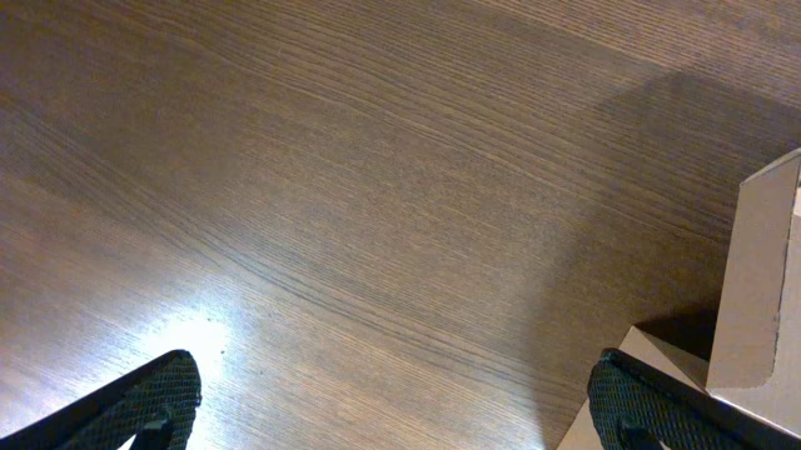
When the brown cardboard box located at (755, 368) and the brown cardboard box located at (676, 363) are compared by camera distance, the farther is the brown cardboard box located at (676, 363).
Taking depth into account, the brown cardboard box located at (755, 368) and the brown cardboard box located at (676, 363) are 5.4 centimeters apart.
